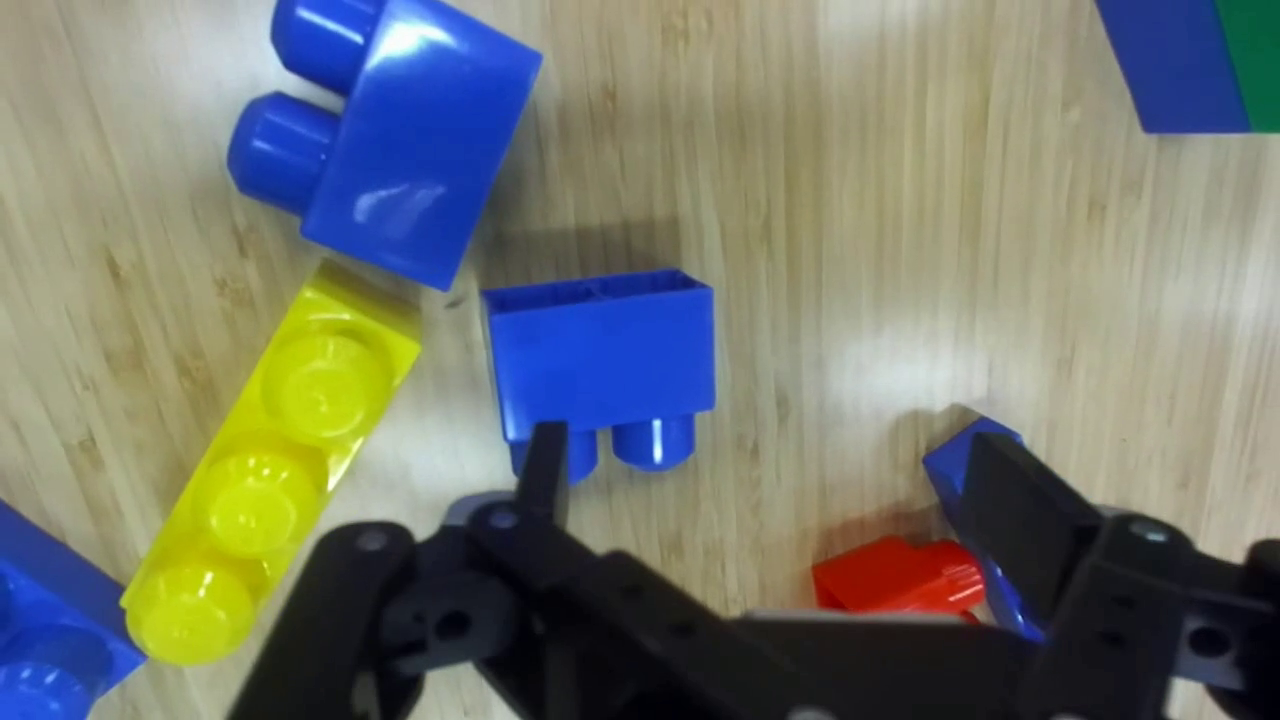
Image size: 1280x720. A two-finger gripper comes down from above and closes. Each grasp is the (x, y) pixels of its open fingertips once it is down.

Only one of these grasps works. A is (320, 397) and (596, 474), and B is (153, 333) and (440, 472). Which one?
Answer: B

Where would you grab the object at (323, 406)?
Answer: [[172, 411], [374, 496]]

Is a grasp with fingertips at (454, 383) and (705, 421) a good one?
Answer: Yes

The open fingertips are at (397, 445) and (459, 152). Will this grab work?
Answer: No

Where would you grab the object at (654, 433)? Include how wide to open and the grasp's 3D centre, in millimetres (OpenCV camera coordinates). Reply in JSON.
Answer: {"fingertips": [[469, 415], [718, 305]], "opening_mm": 84, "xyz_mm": [-13, -1, 226]}

